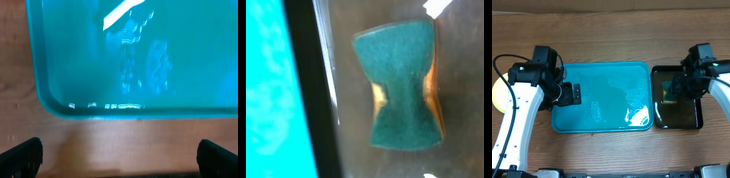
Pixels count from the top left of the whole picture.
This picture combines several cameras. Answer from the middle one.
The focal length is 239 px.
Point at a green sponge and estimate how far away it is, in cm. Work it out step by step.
Position in the image: (404, 85)
Edges: (392, 24), (409, 150)
Size in the image = sqrt((409 - 392)^2 + (150 - 24)^2) = 127 px
Real size ≈ 9.6 cm
Depth = focal length * real size / size in the image = 239 * 9.6 / 127 = 18.1 cm
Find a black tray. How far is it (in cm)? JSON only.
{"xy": [310, 100], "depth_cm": 19.3}
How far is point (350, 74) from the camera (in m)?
0.208
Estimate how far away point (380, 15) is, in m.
0.187
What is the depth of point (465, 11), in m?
0.170
